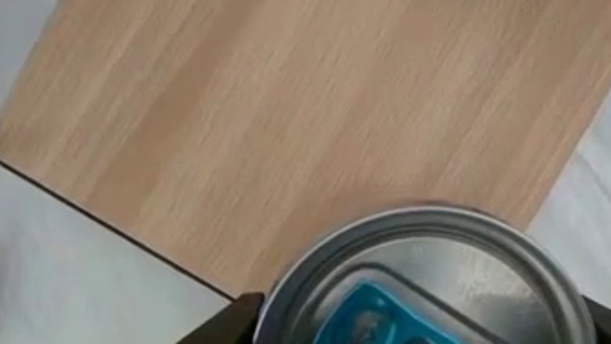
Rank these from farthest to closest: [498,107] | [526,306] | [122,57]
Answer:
[122,57], [498,107], [526,306]

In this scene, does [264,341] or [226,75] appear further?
[226,75]

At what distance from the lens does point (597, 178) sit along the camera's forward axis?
0.237 metres

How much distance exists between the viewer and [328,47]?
211mm

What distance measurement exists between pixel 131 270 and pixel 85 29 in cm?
10.5

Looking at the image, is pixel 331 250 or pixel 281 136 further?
pixel 281 136

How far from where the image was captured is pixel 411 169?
8.07 inches

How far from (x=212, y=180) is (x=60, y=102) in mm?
63

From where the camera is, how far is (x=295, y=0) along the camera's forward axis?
21.3cm

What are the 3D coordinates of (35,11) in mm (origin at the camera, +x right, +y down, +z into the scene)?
(-117, -69, 276)

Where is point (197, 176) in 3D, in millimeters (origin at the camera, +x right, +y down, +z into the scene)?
(-38, 2, 218)

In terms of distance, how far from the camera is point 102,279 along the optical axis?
271 millimetres

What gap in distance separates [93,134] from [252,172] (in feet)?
0.198

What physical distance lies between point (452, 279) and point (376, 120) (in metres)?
0.130

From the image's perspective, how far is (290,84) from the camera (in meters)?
0.213

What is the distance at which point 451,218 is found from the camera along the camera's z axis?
8.3cm

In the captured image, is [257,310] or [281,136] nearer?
[257,310]

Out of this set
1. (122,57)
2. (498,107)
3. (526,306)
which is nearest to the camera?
(526,306)

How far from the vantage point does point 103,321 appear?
0.889ft

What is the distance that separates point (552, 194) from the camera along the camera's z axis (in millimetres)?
240

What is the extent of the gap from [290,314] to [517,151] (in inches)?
5.53

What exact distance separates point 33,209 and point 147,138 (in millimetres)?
90

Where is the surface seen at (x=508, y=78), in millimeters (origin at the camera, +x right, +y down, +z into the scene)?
(71, -32, 200)
